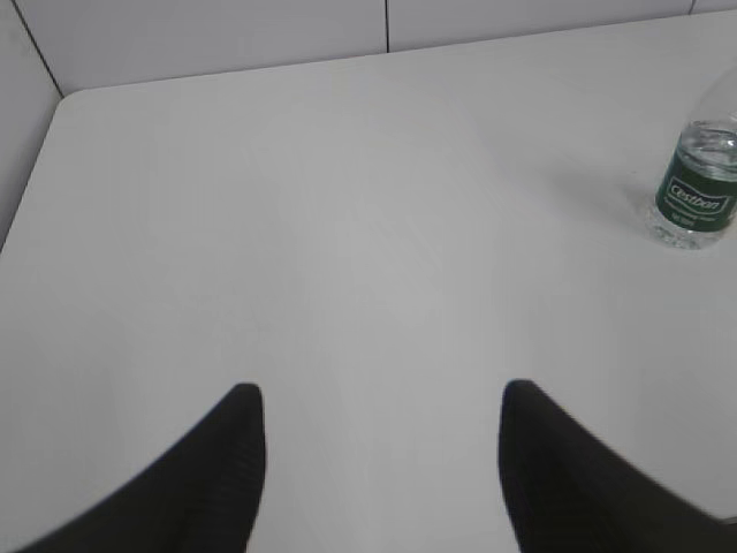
Based on this photo, what's the distance between the bottle at 693,190 and the spot at pixel 390,172 (cm)? About 25.3 centimetres
Based on this photo, what's the distance between the spot at pixel 199,150 and the spot at pixel 21,229 (cm)? About 17.9 centimetres
Based on this photo, what's the distance between the spot at pixel 37,377 and the spot at pixel 276,129 (cm)? About 32.5 centimetres
Based on this photo, what's the distance between the spot at pixel 560,292 and the spot at pixel 472,429 (cm)? About 13.5 centimetres
Depth reading at the bottle at 693,190 (cm)? About 42.2 centimetres
At what distance from the camera does the spot at pixel 390,172 appear (cm)? About 54.6 centimetres
Give the depth of the spot at pixel 21,229 relative to the camera. [cm] About 52.5 centimetres
